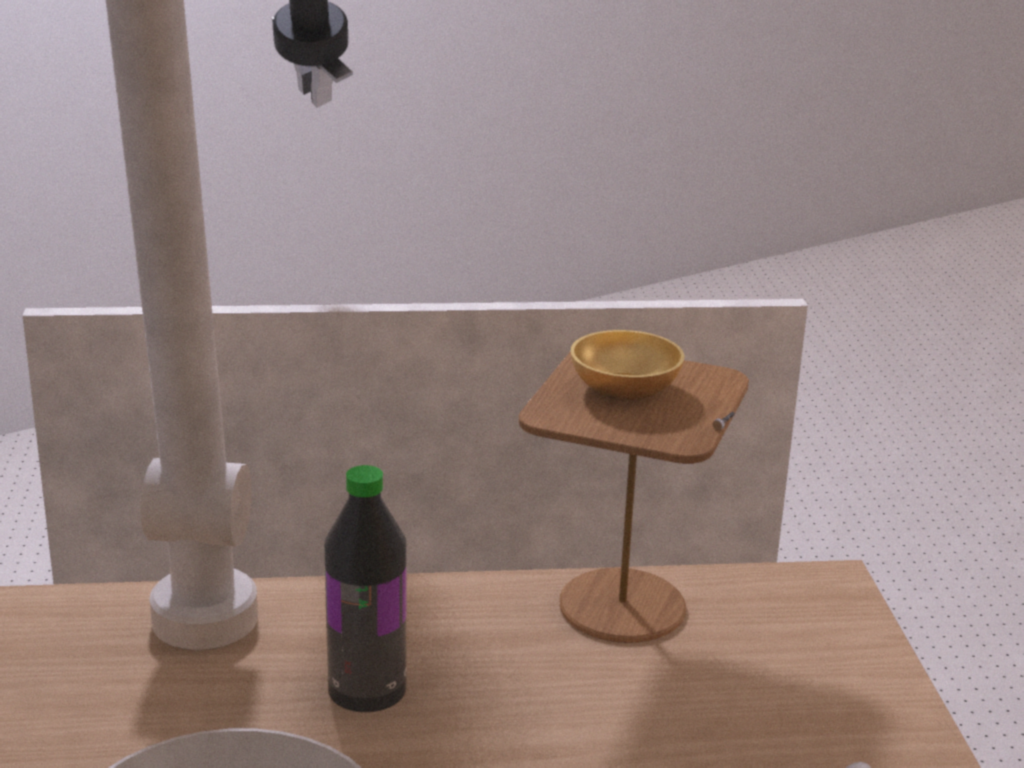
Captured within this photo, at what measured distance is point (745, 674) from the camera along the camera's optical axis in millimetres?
1373

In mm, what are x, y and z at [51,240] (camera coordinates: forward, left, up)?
(3456, 1026, 320)

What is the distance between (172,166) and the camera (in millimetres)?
1175

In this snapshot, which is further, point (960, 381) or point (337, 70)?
point (960, 381)

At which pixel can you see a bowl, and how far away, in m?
[626,360], 1.408 m

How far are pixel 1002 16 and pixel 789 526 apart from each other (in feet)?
7.959

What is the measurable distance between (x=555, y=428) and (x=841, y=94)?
3.622 meters

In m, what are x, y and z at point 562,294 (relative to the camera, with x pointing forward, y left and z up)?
(4.358, -0.142, 0.252)

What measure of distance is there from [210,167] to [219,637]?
2387mm

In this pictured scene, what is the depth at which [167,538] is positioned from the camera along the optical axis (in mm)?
1353

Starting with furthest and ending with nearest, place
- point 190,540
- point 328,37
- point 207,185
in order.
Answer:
point 207,185, point 328,37, point 190,540

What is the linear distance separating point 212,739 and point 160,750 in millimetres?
40

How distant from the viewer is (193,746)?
120.3 cm

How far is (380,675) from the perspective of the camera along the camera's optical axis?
4.251 feet

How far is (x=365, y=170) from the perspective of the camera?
3.844 meters

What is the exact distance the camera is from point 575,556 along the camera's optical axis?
1870 mm

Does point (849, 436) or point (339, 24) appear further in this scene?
point (849, 436)

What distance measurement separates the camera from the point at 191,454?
130.8cm
